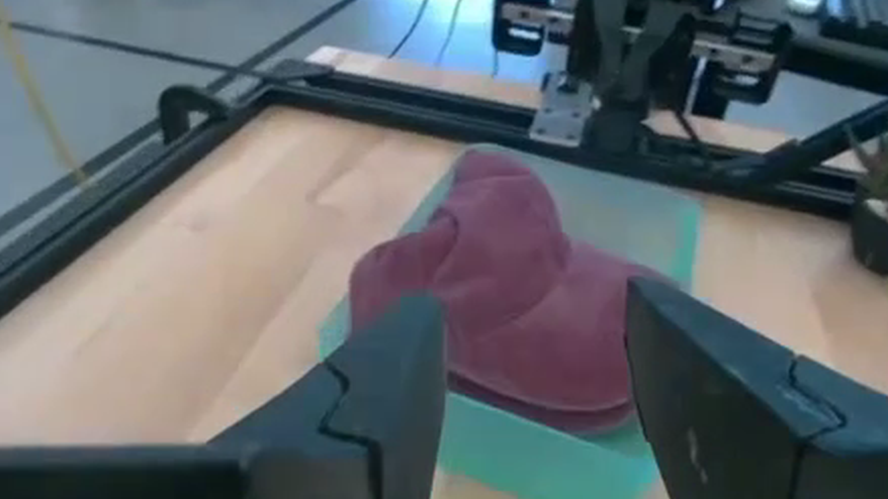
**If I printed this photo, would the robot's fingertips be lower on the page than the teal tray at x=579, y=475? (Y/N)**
N.

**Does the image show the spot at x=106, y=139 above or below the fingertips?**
Above.

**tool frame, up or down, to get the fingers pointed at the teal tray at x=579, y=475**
Down.

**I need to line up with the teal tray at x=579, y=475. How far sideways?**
4.2 cm right.

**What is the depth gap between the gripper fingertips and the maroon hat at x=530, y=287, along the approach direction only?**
Approx. 23.9 cm.

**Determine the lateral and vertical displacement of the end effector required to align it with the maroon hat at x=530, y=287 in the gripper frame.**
2.4 cm right and 13.1 cm down.

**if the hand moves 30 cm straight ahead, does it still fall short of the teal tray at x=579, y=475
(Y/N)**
N.

